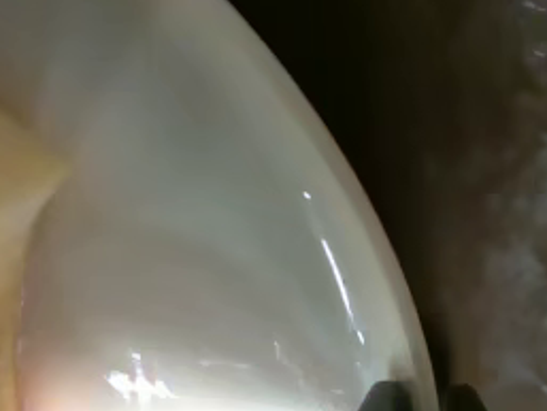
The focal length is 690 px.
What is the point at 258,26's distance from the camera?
3.43 inches

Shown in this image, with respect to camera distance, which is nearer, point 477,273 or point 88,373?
point 477,273

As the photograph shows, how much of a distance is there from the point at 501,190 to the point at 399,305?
2.1cm

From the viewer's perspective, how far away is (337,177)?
91 millimetres

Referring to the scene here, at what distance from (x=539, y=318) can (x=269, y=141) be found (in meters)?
0.04

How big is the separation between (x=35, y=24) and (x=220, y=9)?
26mm

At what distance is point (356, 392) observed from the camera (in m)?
0.10

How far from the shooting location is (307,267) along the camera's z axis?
97mm

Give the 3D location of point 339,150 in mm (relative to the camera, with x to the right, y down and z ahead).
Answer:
(9, -7, 90)

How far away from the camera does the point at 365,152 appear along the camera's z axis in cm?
8.9

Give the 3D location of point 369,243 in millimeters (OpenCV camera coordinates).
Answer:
(13, 5, 93)

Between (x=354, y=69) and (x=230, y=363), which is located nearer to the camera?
(x=354, y=69)

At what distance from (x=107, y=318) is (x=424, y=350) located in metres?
0.05

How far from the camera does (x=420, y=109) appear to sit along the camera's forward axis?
86mm

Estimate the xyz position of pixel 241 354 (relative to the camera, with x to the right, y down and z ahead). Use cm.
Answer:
(-0.4, 2.2, 10.6)

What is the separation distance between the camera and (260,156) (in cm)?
9.3

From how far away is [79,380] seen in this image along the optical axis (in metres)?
0.12

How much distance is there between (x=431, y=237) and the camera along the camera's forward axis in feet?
0.30

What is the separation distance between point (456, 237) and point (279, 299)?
27 millimetres

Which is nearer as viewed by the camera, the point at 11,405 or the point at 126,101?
the point at 126,101

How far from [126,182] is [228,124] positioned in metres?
0.02
